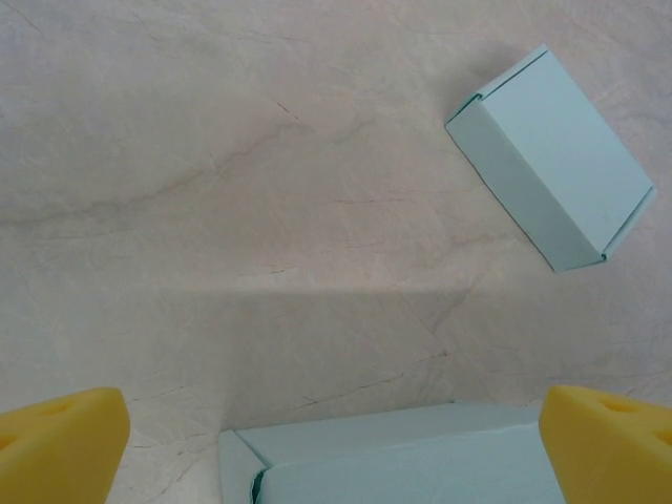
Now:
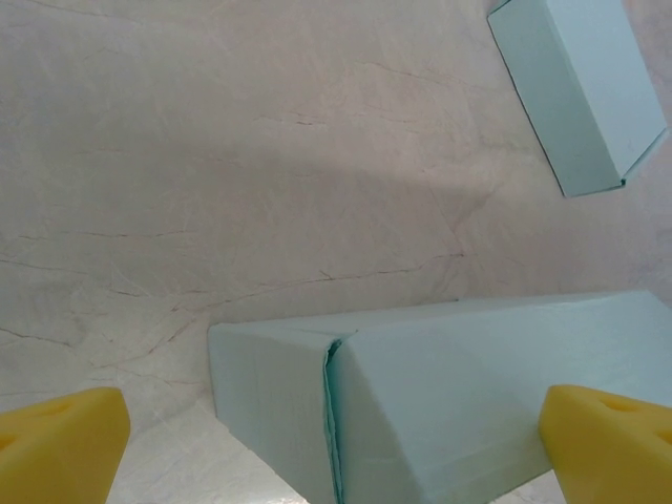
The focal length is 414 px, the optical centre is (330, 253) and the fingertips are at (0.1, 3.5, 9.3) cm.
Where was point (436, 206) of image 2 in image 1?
[412, 314]
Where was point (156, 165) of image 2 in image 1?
[157, 337]
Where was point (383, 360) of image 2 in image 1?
out of view
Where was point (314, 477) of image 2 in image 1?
out of view
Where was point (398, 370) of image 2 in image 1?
out of view
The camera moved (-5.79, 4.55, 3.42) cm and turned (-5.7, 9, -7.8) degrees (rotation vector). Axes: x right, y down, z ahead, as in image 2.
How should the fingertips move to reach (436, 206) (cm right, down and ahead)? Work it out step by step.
In image 1: (412, 314)
Lens distortion: small
Corrected for the turn = (412, 314) rotated by (5.7, -9, 7.8) degrees = (340, 278)
Parallax in x = 340 - 436 = -96 px
Pixels from centre = 340 - 330 = 10 px
Depth = (focal length * move right - pixels from centre * move ahead) / parallax = (414 * (-5.79) - 10 * 3.42) / (-96) = (-2397.06 - 34.2) / (-96) = -2431.26 / (-96) = 25.3 cm
Right of the camera = (x - centre x) * depth / focal length = (436 - 330) * 25.3 / 414 = 6.5 cm
Down from the camera = (y - centre y) * depth / focal length = (206 - 253) * 25.3 / 414 = -2.9 cm
Offset = (right, down, depth) - fingertips = (6.5, -2.9, 25.3) - (0.1, 3.5, 9.3) = (6.4, -6.4, 16.0) cm
Between the fingers? no
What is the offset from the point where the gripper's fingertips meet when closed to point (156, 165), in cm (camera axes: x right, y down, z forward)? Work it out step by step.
In image 1: (157, 337)
Lens distortion: small
Corrected for the turn = (157, 337) rotated by (5.7, -9, 7.8) degrees = (70, 270)
Parallax in y = 270 - 165 = 105 px
Pixels from centre = 270 - 253 = 17 px
Depth = (focal length * move down - pixels from centre * move ahead) / parallax = (414 * 4.55 - 17 * 3.42) / 105 = (1883.7 - 58.14) / 105 = 1825.56 / 105 = 17.4 cm
Right of the camera = (x - centre x) * depth / focal length = (156 - 330) * 17.4 / 414 = -7.3 cm
Down from the camera = (y - centre y) * depth / focal length = (165 - 253) * 17.4 / 414 = -3.7 cm
Offset = (right, down, depth) - fingertips = (-7.3, -3.7, 17.4) - (0.1, 3.5, 9.3) = (-7.4, -7.2, 8.1) cm
Between the fingers? no
